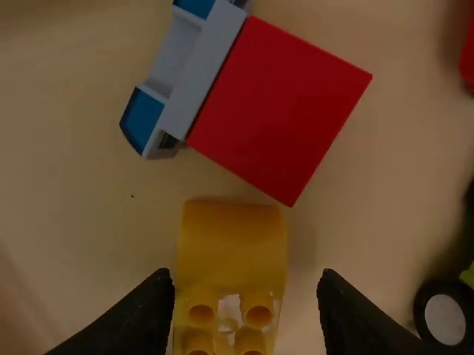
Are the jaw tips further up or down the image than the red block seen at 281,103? down
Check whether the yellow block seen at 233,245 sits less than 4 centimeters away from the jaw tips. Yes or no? yes
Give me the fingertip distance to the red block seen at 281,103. about 6.0 centimeters
